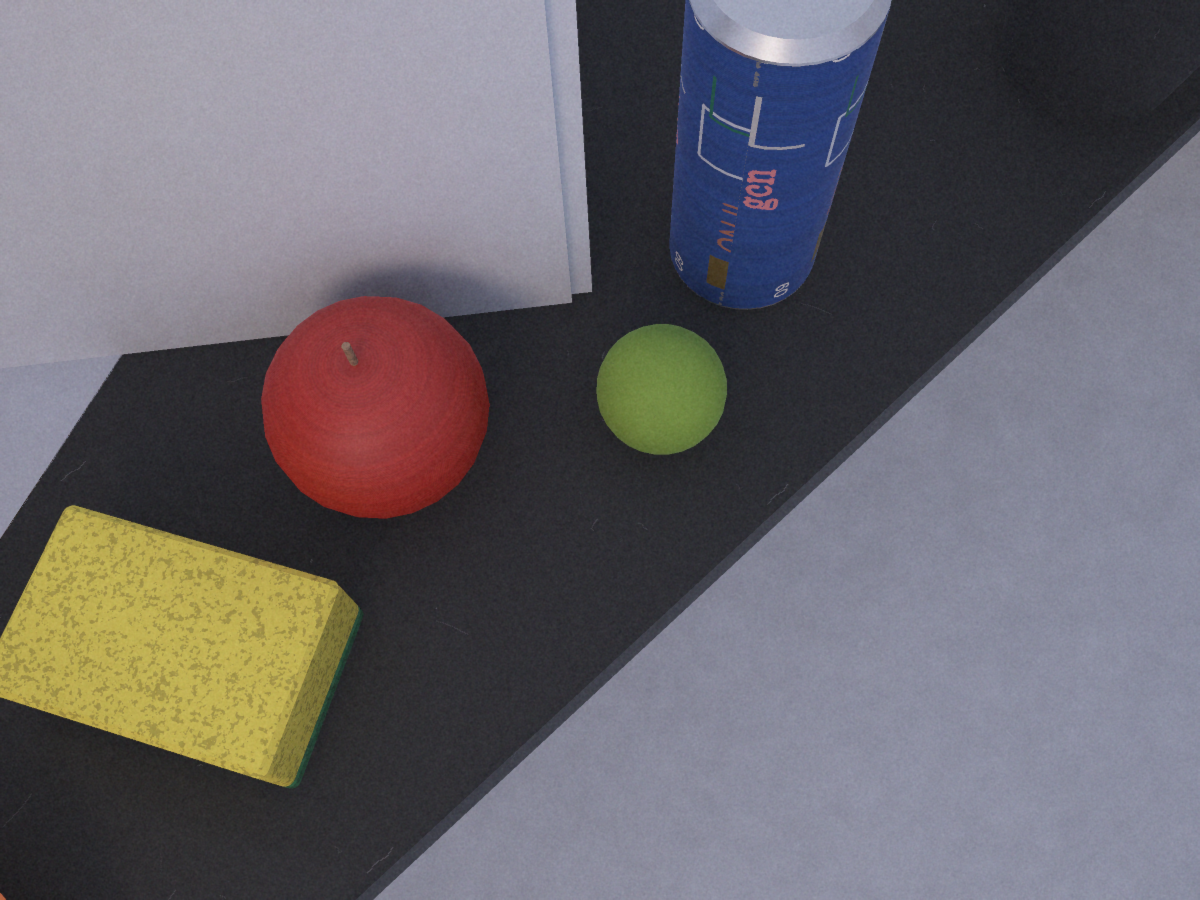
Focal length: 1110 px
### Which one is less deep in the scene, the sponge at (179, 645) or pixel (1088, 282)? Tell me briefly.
The sponge at (179, 645), it seems.

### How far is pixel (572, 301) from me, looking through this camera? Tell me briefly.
Estimated at 0.401 meters.

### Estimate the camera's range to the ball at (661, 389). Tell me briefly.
Estimated at 0.342 meters.

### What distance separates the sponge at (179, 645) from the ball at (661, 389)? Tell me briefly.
0.161 meters or so.

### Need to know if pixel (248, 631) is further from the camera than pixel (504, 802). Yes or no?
no

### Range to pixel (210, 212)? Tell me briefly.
Looks like 0.326 meters.

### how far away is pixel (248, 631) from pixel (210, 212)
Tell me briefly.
Close to 0.123 meters.

